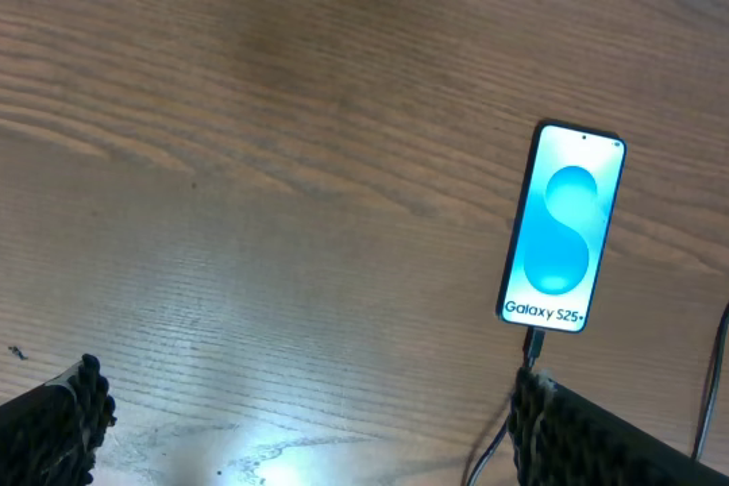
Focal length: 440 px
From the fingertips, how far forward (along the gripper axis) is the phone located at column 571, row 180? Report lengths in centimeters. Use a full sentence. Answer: Projected onto the approach axis, the distance from the fingertips to the phone comes to 25.4 cm.
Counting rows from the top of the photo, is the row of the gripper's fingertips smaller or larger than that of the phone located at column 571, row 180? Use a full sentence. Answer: The row number is larger for the gripper's fingertips.
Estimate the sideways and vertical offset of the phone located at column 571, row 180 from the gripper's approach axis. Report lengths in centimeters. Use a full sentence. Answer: The in-plane displacement from the gripper axis to the phone located at column 571, row 180 amounts to 20.0 cm to the right and 3.2 cm down.
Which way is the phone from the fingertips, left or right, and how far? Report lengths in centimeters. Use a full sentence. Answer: The side-to-side move that centers the gripper on the phone is 20.0 cm to the right.
